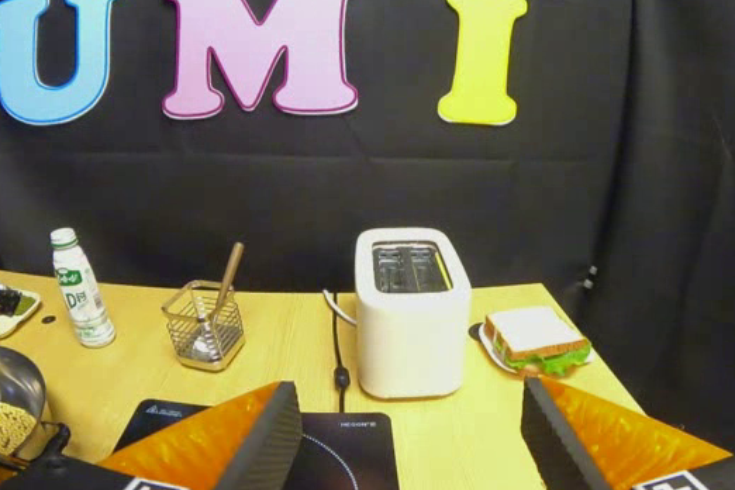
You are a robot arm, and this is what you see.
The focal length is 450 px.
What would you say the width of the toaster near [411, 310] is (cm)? 12.0
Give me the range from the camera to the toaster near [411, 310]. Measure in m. 0.450
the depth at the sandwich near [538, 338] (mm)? 534
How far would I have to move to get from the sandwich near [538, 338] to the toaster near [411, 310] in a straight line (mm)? 199
